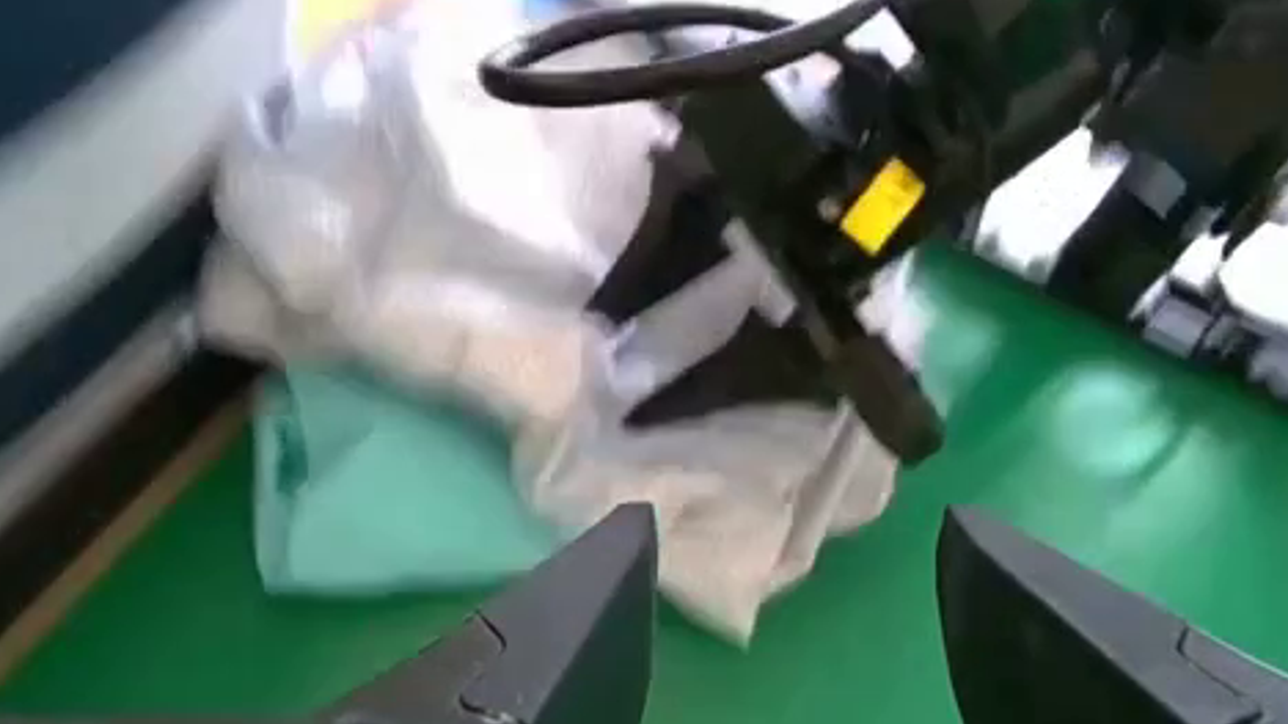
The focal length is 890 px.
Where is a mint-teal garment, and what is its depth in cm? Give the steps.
Pixel: (392, 516)
Endpoints: (257, 480), (510, 480)
Size in the image = 510 − 257 = 253 px
Physical size ≈ 9.7 cm
Depth = focal length × physical size / size in the image = 890 × 9.7 / 253 = 34.1 cm
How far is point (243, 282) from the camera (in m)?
0.342
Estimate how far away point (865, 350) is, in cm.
29.2
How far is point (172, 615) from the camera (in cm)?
32.1
